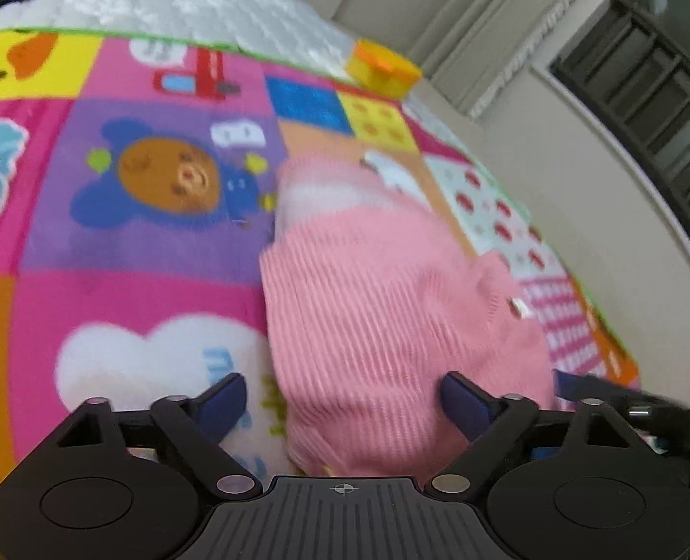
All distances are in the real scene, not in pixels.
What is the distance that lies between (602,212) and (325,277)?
1.525m

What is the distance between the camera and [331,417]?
0.437 feet

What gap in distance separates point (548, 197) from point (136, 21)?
155.7 cm

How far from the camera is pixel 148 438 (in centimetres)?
8.1

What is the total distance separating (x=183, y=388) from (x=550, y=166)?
163.0 centimetres

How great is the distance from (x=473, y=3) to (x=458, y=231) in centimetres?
165.9

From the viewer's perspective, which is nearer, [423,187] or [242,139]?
[242,139]

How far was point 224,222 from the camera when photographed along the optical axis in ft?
0.771

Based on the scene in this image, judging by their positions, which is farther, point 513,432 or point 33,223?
point 33,223

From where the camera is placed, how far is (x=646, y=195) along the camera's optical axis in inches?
41.58

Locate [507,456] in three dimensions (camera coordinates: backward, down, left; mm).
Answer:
(-68, 38, -36)

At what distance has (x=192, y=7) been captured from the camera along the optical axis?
0.496 m

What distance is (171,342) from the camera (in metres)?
0.169

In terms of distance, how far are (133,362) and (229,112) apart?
25.7cm

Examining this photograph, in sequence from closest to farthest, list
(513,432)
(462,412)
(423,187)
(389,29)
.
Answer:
1. (513,432)
2. (462,412)
3. (423,187)
4. (389,29)

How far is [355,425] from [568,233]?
154.3cm

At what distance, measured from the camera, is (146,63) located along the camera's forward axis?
300 mm

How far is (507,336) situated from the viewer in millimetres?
174

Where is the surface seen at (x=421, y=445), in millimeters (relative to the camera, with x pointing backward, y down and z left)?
(-127, 63, -29)

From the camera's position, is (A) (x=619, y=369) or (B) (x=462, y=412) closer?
(B) (x=462, y=412)

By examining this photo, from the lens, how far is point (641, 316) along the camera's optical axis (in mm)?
1098

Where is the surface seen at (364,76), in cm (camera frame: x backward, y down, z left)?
(-54.1, -34.0, -3.3)

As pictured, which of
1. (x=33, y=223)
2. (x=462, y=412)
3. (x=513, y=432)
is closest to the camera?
(x=513, y=432)
